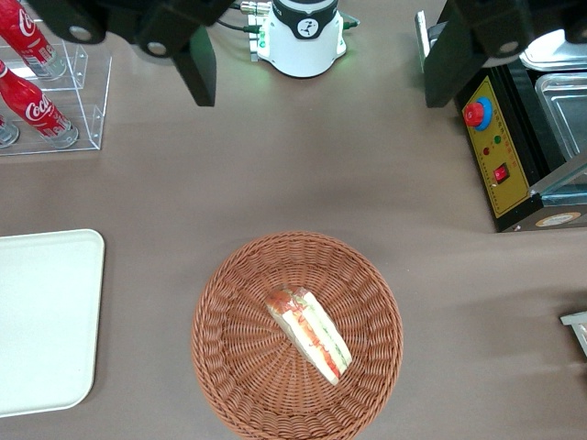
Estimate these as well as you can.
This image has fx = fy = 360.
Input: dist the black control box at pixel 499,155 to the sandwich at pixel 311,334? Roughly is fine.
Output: 17in.
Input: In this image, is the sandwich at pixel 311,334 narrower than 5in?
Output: Yes.
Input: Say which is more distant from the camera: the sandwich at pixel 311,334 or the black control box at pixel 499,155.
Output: The black control box.
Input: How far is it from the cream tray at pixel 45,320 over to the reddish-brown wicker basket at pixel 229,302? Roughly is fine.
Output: 11in.
